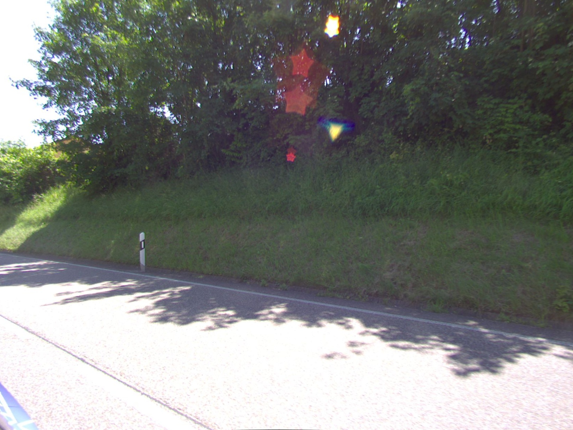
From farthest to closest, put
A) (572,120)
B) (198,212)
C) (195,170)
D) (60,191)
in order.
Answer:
(60,191) > (195,170) > (198,212) > (572,120)

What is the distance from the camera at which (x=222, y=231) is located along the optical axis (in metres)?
10.7

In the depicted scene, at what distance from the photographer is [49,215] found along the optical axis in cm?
1854

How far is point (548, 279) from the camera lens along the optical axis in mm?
5493

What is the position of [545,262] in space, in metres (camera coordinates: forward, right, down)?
(5.73, 4.10, 0.73)

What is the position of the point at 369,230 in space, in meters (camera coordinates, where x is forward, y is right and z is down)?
(8.02, 1.86, 0.33)

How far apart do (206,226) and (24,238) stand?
41.2 ft

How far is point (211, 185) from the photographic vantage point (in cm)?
1367

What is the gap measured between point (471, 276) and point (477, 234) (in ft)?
3.32

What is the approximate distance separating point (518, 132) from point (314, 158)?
19.1ft

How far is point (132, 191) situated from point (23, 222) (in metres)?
8.30

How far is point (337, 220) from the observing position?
8.83 metres

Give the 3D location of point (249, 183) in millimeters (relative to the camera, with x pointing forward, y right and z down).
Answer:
(12497, -1320, -1076)

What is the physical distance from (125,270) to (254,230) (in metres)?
4.02

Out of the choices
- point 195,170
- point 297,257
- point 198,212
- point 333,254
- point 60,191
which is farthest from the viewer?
point 60,191

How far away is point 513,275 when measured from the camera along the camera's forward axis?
577 cm

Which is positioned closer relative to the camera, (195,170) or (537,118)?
(537,118)

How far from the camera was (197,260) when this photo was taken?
9.98m

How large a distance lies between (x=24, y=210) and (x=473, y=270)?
24903 mm

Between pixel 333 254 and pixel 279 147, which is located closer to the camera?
pixel 333 254

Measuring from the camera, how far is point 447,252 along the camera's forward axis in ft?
21.7

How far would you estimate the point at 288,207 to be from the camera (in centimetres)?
1008

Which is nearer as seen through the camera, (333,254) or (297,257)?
(333,254)
